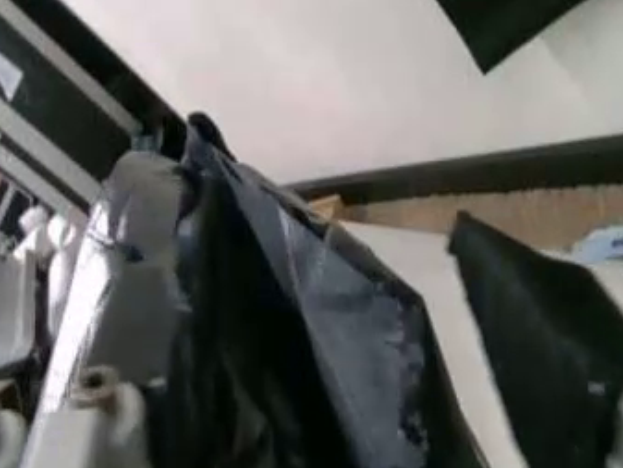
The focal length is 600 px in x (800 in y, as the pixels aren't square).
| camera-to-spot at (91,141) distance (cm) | 138 |
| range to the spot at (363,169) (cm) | 86 |
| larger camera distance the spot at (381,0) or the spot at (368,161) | spot at (368,161) |
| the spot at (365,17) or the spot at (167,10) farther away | spot at (167,10) |
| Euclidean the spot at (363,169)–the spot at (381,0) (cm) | 28 |
